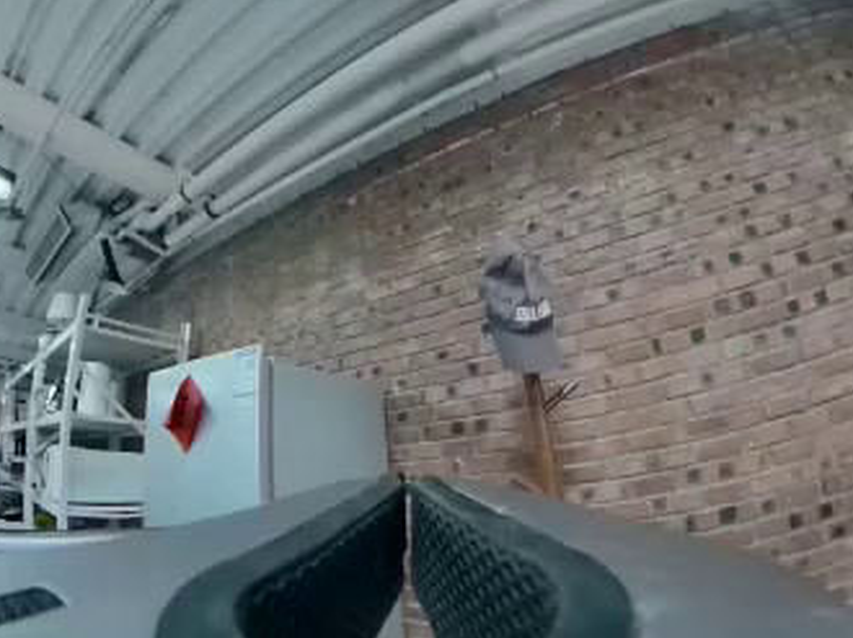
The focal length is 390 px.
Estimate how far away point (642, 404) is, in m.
0.921
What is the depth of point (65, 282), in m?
2.535
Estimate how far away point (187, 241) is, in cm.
212.6
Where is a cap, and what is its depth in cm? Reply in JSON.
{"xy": [515, 288], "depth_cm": 73.2}
